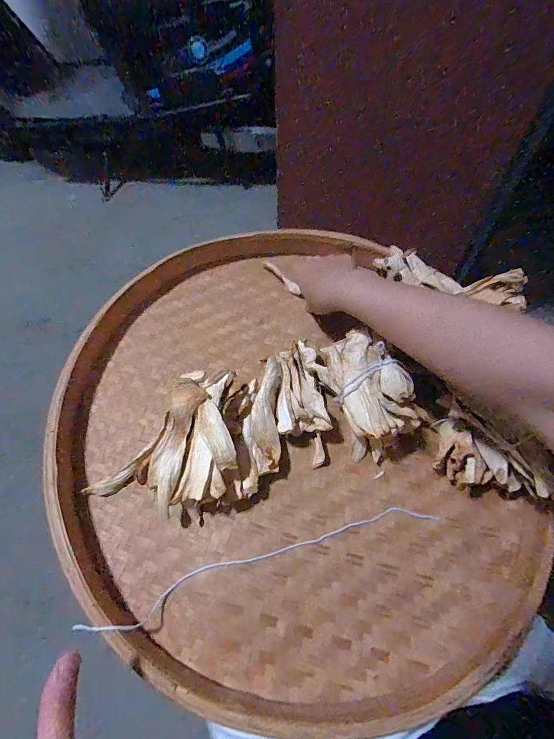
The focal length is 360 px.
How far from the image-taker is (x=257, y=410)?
391 millimetres

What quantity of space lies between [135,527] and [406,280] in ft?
1.415

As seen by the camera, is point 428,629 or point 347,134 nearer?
point 428,629

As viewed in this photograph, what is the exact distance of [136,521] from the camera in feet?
1.268

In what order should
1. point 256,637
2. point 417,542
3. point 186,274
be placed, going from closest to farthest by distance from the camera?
1. point 256,637
2. point 417,542
3. point 186,274

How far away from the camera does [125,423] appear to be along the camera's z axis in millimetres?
442

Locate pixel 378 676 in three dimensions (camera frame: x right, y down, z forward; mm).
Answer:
(92, 277, 322)

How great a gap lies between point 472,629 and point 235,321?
0.441 m

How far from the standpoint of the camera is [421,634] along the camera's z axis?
1.115 ft

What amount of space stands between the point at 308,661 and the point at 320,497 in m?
0.143

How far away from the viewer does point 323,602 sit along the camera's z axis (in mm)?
346

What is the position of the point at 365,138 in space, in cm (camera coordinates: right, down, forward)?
(11.8, -30.7, 47.3)

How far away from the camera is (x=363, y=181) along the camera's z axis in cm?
50.4

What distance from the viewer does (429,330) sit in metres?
0.320

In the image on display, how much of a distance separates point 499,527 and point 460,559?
0.191 ft

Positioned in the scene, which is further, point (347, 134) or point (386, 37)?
point (347, 134)

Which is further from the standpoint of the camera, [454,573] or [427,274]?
[427,274]

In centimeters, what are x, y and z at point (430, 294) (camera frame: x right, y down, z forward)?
(13.7, -6.7, 31.9)

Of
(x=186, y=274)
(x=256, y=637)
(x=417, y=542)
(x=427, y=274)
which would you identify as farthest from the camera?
(x=186, y=274)

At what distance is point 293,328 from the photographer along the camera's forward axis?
507 mm

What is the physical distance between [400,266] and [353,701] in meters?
0.460

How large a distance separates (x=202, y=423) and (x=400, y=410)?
19.9 cm

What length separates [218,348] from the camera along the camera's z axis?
49.3 cm
